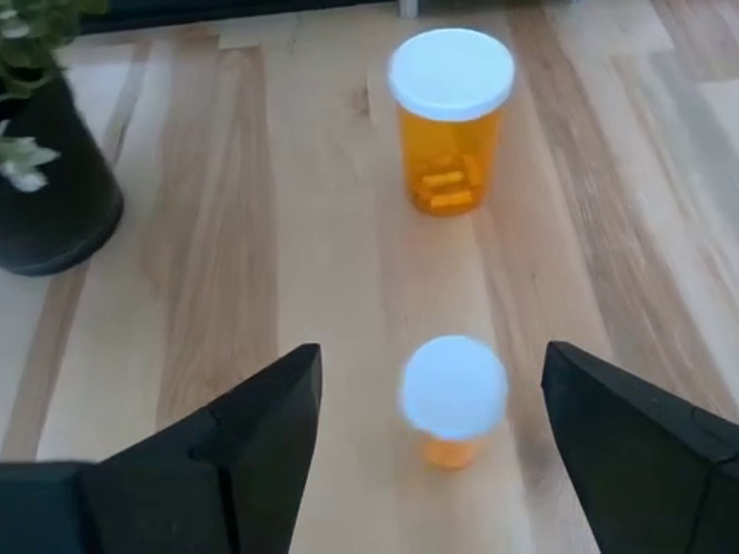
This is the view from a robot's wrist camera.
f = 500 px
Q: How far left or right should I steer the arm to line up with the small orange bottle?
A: right 5 mm
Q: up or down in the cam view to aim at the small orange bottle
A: down
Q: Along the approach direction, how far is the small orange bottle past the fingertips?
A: 11 mm
